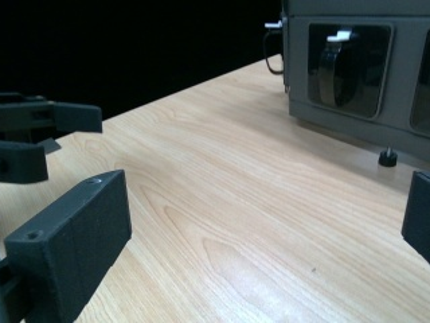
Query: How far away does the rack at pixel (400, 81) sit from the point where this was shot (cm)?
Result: 20.6 centimetres
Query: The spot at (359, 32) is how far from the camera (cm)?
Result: 21.6 centimetres
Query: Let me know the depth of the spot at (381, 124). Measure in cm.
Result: 23.5 centimetres
